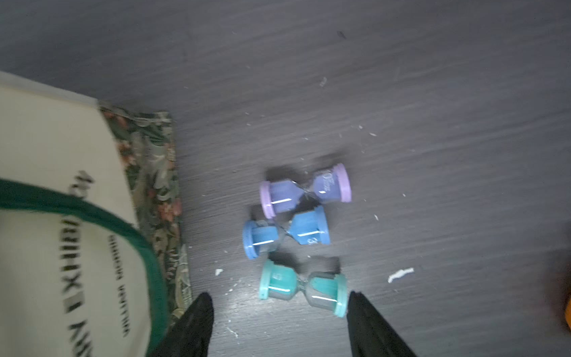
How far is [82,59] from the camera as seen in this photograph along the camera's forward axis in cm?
33.1

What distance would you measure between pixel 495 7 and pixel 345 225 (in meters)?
0.304

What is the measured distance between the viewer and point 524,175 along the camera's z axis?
0.264 m

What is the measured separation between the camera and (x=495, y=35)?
0.866 ft

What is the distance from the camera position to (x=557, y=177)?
260mm

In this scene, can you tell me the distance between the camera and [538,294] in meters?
0.266

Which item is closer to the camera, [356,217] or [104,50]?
[356,217]

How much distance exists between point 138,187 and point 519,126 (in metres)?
0.445

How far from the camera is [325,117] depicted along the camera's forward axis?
0.290 meters

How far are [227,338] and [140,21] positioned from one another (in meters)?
0.429

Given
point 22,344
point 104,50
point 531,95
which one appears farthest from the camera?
point 104,50

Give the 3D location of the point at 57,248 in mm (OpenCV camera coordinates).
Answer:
(-148, 42, 151)

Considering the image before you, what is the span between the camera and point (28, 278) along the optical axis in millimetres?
133

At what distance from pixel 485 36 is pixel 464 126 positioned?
0.103m

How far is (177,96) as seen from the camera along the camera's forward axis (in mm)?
314

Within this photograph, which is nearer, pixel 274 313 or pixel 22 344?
pixel 22 344

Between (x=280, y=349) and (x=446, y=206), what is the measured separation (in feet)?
0.898

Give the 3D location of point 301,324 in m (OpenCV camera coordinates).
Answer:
(0.021, 0.179, 0.302)

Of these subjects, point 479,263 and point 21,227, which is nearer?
point 21,227

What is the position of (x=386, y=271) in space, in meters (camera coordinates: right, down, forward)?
(0.127, 0.109, 0.287)

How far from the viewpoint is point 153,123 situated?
1.002 feet

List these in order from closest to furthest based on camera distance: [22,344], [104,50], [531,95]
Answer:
1. [22,344]
2. [531,95]
3. [104,50]

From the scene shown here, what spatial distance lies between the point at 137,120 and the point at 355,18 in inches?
11.82
